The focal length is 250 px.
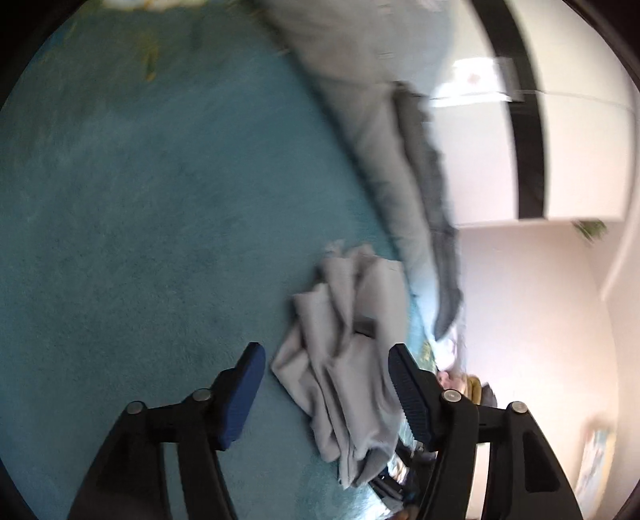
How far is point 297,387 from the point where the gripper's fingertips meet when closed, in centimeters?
5.6

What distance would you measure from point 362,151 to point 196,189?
19.4 centimetres

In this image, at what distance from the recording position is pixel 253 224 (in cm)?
14.0

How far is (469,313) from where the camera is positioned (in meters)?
1.743

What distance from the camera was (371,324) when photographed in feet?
0.704

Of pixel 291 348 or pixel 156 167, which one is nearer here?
pixel 156 167

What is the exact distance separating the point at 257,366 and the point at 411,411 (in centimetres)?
6.6

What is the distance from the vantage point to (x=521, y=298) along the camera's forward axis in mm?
1554

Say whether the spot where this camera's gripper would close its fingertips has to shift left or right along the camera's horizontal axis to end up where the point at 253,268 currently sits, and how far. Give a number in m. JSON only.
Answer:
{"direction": "left", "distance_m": 0.039}

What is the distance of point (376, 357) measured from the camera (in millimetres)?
213

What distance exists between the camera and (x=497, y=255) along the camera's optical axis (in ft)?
5.630

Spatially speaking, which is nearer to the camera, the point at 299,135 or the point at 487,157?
the point at 299,135

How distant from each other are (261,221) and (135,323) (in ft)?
0.309

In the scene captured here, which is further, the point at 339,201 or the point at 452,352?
the point at 452,352

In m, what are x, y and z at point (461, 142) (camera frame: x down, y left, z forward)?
(-0.792, -0.806, 1.108)

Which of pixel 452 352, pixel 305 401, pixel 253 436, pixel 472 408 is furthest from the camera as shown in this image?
pixel 452 352

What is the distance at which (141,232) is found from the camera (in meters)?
0.084

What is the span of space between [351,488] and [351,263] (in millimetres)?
277

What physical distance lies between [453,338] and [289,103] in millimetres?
696

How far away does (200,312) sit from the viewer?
0.109 metres

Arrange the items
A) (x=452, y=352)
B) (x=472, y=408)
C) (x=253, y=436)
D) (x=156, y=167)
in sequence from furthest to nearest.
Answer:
1. (x=452, y=352)
2. (x=253, y=436)
3. (x=156, y=167)
4. (x=472, y=408)

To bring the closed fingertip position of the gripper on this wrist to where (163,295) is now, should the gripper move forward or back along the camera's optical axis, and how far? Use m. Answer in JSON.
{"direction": "back", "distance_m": 0.037}

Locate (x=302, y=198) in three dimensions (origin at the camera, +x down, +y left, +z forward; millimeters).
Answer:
(-61, 15, 180)

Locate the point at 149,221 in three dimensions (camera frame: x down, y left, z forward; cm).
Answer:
(-2.5, 7.5, 8.6)

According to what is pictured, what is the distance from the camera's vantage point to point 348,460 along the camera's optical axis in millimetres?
203

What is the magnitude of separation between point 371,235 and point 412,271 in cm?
14.4

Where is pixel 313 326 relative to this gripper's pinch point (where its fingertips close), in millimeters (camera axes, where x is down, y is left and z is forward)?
(0, 6, 45)
